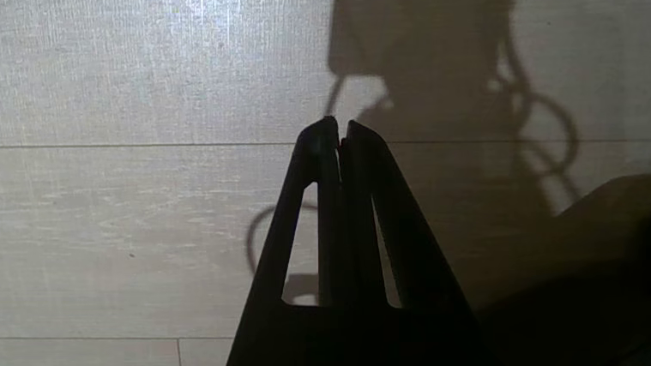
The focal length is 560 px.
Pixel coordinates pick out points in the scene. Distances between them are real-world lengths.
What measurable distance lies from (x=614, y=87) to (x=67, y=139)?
1.479 ft

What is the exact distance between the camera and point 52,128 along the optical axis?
45.0 cm

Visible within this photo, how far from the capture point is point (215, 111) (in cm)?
45.1

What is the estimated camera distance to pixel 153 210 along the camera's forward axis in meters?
0.481

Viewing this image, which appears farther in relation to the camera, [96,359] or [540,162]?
[96,359]

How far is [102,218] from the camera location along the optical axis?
482mm

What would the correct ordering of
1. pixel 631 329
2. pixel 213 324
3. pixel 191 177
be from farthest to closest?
pixel 213 324 > pixel 191 177 > pixel 631 329

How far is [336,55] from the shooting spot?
0.438 metres

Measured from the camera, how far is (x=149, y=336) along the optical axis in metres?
0.533

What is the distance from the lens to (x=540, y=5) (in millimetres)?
432

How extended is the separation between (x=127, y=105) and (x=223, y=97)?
0.261ft

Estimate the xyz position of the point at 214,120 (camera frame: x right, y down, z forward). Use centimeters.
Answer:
(-9.1, -5.2, 45.3)

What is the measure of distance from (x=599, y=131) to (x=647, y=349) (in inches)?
8.43

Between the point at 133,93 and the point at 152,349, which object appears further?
the point at 152,349

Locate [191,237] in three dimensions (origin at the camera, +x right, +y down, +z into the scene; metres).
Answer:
(-0.120, 0.048, 0.493)

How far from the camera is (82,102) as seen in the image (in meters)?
0.442

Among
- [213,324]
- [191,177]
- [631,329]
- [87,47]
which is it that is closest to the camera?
[631,329]

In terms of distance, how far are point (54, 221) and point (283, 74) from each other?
9.59 inches

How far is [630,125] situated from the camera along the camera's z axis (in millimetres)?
473

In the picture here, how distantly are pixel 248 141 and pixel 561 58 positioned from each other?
25.9 cm

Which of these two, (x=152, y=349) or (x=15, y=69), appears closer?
(x=15, y=69)

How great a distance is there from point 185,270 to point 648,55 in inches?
16.80

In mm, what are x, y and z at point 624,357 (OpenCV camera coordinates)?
(165, 96, 320)
